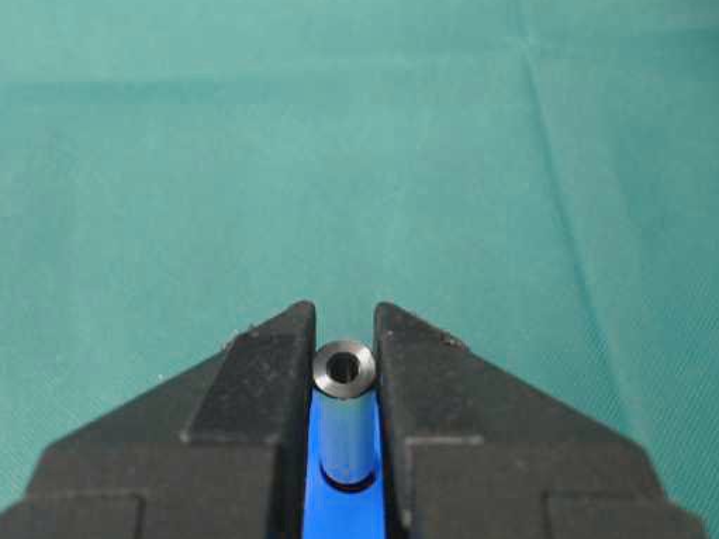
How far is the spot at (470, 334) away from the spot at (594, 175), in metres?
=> 0.076
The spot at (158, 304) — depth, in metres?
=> 0.279
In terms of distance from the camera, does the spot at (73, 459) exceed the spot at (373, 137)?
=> No.
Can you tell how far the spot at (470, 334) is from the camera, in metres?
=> 0.277
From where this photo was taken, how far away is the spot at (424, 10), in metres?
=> 0.347
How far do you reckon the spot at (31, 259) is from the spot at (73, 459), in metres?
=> 0.211
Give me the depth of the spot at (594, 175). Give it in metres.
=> 0.310
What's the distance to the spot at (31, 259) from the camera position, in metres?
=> 0.285
